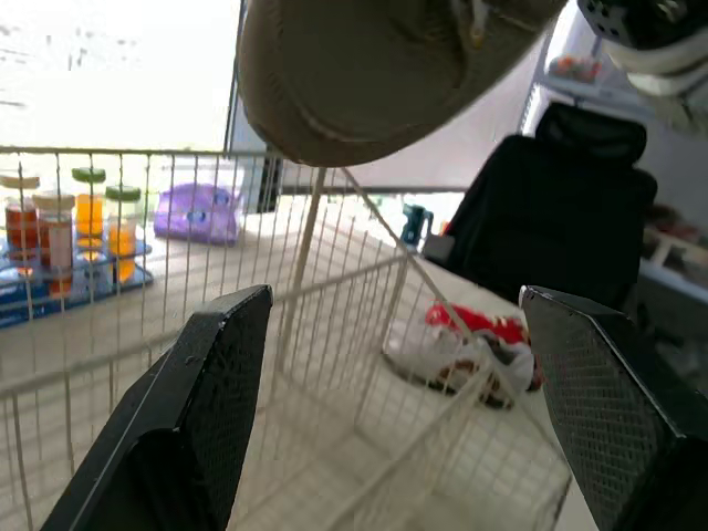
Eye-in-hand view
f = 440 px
The distance from the camera to the spot at pixel (422,333) is 0.491 metres.
The spot at pixel (379,267) is at a depth of 0.298 metres.
From where the picture was taken, the spot at pixel (159,365) is about 0.067 metres away.
The range from the camera to the spot at pixel (314,418) is 0.379 metres.
Of the pair the spot at pixel (414,326) and the spot at pixel (276,423), the one farther out is the spot at pixel (414,326).
